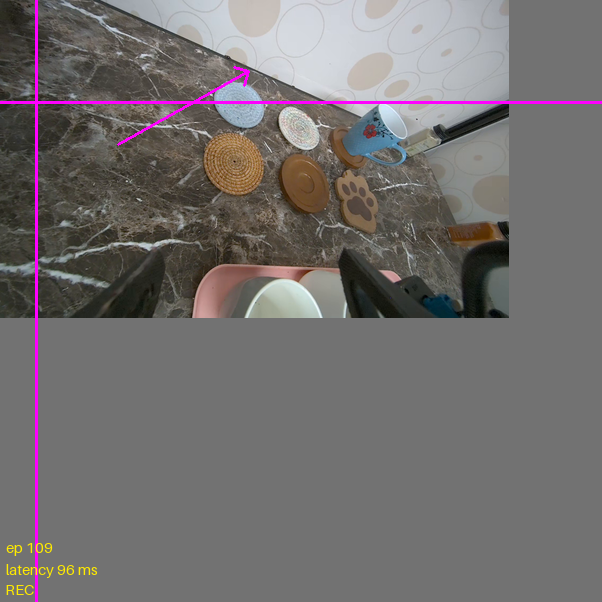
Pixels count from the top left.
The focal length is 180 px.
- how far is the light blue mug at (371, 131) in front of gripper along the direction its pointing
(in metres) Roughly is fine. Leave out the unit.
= 0.29
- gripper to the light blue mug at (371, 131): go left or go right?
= right
